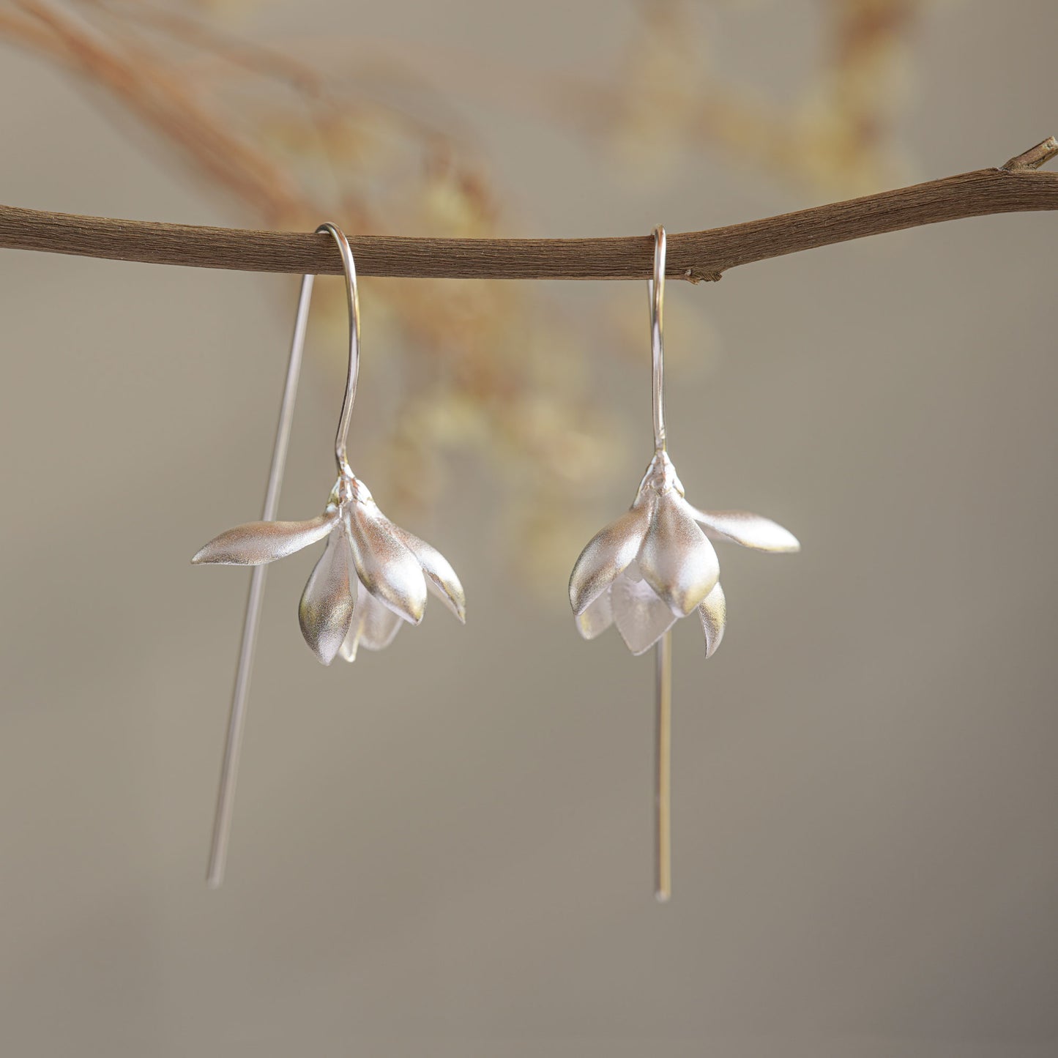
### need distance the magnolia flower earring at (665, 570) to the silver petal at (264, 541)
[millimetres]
24

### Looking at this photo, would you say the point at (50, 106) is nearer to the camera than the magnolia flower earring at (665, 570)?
no

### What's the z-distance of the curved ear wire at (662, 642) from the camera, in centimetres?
11.3

